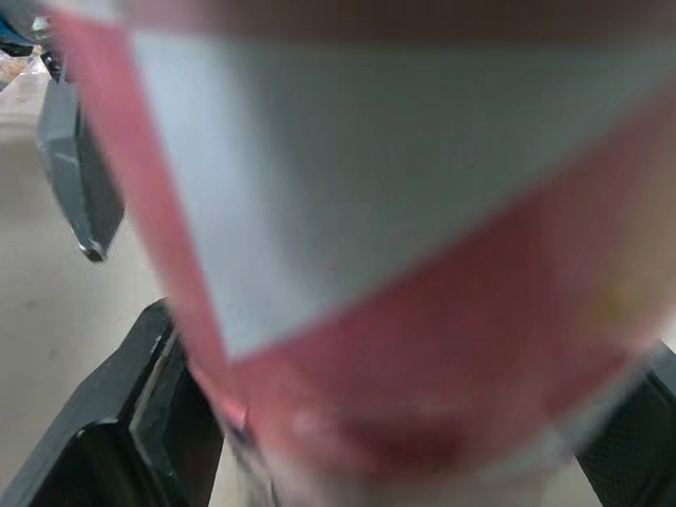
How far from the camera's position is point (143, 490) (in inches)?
2.41

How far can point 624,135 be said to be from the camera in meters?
0.057

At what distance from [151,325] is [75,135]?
0.198 feet

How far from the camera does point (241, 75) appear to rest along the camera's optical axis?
63 mm

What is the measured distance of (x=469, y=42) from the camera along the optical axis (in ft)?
0.144

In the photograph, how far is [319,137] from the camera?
0.063 metres

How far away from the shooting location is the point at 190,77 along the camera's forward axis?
65 mm

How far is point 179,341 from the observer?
0.068 m

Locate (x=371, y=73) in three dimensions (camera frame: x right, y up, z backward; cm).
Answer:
(0.5, 2.8, -6.3)

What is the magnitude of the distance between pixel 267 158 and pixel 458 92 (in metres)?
0.031

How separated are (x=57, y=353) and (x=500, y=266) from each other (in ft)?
0.409

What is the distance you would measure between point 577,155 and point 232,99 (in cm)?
4.9

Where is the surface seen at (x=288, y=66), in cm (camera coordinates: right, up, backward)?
(-0.7, 2.9, -6.3)

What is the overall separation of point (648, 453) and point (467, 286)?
4.1 cm

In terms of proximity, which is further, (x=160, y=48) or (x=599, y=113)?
(x=160, y=48)

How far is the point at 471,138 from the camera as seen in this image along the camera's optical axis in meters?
0.044

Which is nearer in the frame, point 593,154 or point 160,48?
point 593,154

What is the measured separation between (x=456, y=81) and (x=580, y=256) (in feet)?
0.098

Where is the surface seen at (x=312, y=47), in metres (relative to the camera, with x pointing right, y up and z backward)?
(-0.004, 0.032, -0.063)

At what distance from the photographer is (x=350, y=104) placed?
0.063 metres
